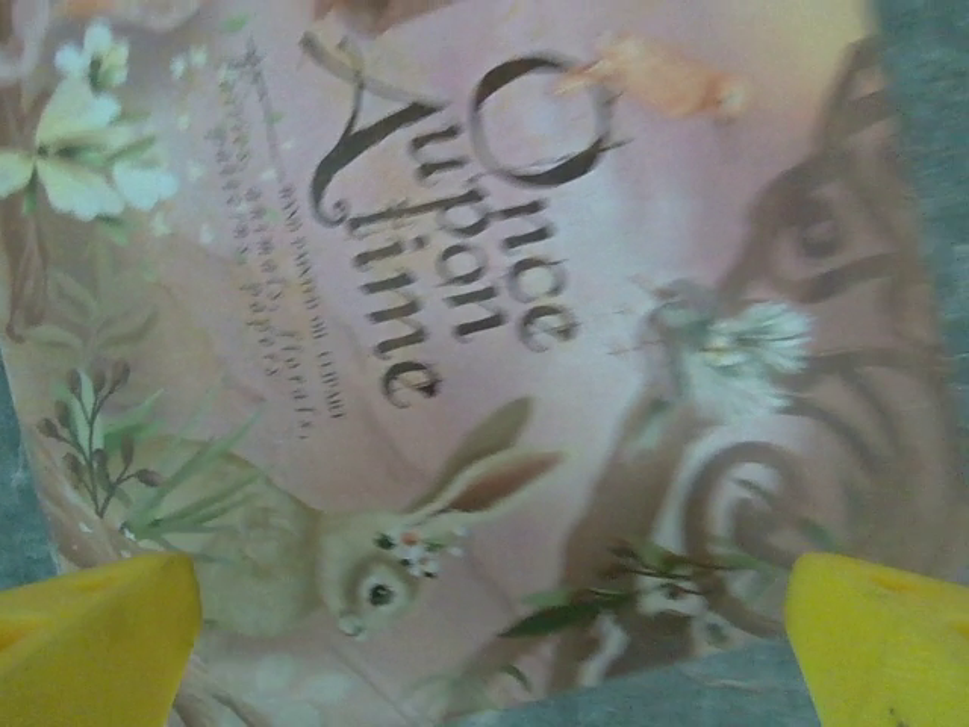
In the pointing direction, the distance still to close between the jaws and the pink floral box seen at [500, 303] is 1.5 in.
For the arm to point straight at the pink floral box seen at [500, 303], its up/down shift in the gripper's own frame is 1.3 in up.
